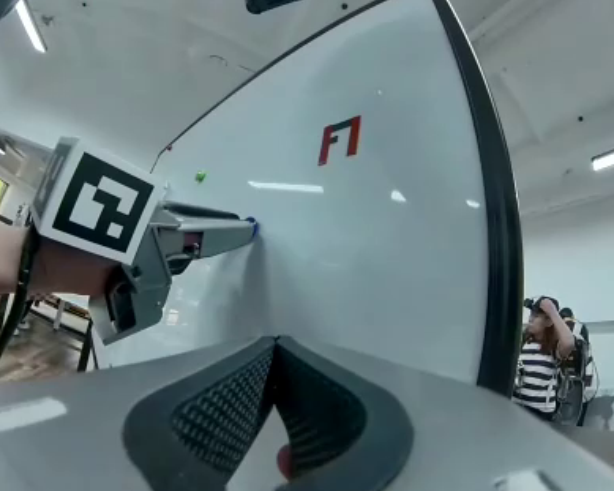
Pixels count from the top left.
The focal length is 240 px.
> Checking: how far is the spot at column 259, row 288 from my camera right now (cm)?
About 24.6 cm.
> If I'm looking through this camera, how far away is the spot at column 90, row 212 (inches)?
About 4.4 in.
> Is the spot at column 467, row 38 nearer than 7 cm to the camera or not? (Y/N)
N.
